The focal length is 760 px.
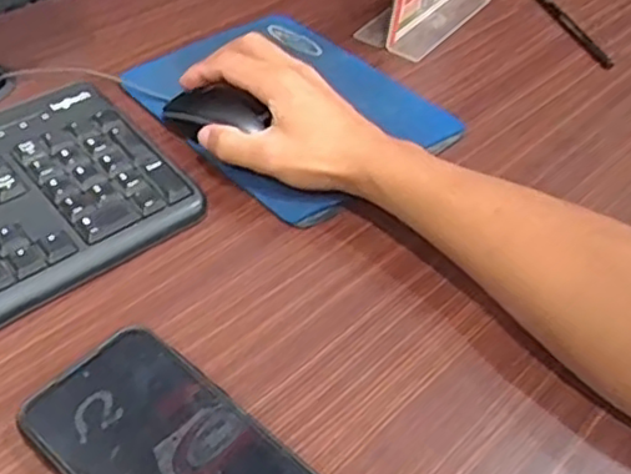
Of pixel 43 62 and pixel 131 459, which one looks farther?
pixel 43 62

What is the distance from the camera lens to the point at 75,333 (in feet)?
1.309

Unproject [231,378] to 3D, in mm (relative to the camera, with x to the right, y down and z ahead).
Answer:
(-44, 74, 397)

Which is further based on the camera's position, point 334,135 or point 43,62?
point 43,62

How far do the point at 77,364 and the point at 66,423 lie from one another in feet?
0.112

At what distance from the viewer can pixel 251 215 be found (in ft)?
1.606

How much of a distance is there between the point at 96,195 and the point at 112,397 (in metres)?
0.140

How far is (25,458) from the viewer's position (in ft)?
1.153

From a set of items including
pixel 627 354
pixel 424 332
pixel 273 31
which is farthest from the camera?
pixel 273 31

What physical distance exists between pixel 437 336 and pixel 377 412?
6.3cm

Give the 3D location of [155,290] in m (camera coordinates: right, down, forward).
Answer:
(-0.092, 0.030, 0.429)

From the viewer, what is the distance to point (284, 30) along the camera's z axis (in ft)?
2.124

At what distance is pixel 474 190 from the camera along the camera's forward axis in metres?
0.440

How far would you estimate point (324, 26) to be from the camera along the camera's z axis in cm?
71.6

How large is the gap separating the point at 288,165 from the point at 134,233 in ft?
0.343

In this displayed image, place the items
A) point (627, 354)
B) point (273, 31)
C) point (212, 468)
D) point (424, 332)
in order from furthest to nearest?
point (273, 31)
point (424, 332)
point (627, 354)
point (212, 468)

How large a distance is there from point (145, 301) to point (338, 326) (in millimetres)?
109

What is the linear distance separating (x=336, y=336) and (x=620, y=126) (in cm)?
32.2

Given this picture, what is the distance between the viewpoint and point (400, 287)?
45.6 centimetres

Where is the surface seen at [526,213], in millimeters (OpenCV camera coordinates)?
(115, -13, 422)

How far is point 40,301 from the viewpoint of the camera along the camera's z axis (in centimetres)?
41.3

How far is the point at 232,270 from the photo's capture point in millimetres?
454

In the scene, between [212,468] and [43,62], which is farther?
[43,62]
